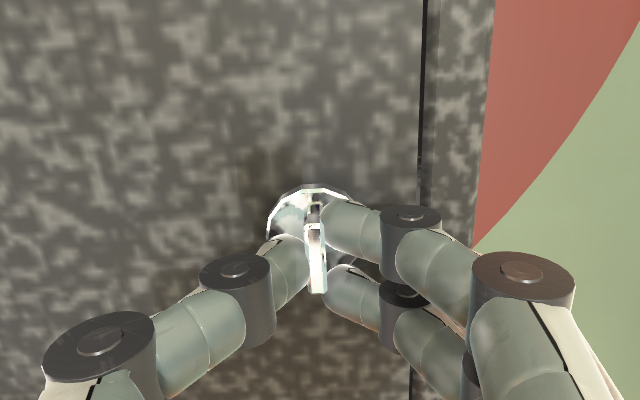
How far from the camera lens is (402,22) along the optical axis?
0.118m

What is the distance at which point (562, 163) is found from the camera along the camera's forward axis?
0.496 metres

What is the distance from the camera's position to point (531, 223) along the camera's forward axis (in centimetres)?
51.1

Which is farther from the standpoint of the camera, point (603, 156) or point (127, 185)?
point (603, 156)

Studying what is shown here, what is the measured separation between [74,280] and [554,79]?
1.719 ft

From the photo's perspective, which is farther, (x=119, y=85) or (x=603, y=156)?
(x=603, y=156)

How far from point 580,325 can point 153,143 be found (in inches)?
23.86

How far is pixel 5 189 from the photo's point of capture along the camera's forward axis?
0.444ft

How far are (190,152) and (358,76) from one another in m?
0.060

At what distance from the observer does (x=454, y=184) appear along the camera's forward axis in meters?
0.135

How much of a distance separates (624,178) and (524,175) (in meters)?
0.126

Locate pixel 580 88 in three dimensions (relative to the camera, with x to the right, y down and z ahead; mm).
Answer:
(312, -133, 477)

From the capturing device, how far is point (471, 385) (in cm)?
8.1

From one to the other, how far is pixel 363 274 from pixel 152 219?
0.248 ft

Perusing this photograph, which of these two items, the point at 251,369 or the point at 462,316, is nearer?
the point at 462,316

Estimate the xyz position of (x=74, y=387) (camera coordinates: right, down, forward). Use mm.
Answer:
(-42, 32, 69)

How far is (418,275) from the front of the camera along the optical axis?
0.296 ft

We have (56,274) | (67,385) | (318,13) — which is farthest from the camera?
(56,274)

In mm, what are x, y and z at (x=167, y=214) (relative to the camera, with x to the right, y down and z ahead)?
(-53, 5, 139)

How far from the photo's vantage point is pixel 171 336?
0.083 meters

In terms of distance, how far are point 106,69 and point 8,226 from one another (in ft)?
0.226

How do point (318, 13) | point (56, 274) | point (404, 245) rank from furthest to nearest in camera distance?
point (56, 274) > point (318, 13) > point (404, 245)

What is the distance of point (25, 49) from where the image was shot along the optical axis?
0.119m
